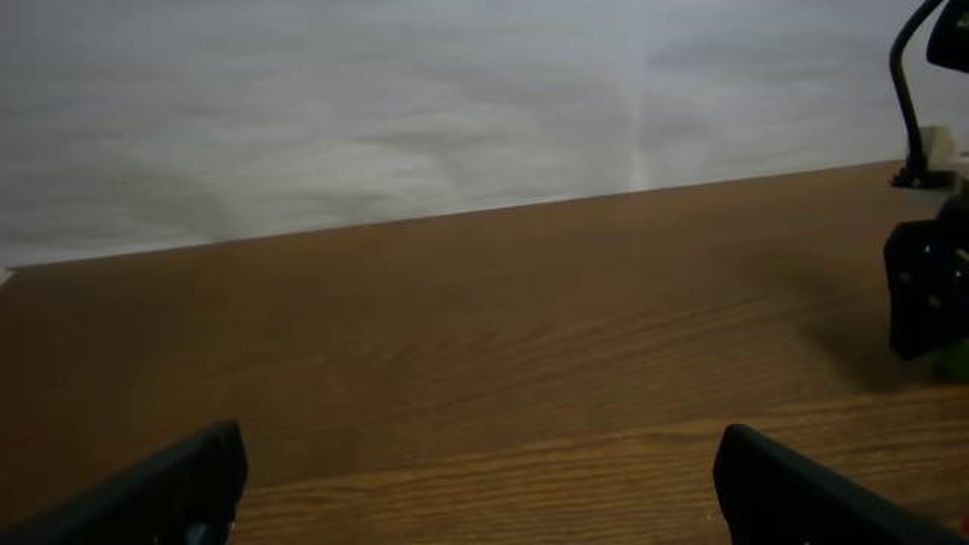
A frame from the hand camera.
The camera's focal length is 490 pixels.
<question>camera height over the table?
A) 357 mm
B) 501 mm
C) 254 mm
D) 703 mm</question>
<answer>C)</answer>
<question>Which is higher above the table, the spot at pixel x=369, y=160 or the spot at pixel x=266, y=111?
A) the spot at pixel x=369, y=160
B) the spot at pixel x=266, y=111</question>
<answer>B)</answer>
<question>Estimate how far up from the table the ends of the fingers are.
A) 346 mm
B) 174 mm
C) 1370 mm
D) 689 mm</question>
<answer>B)</answer>
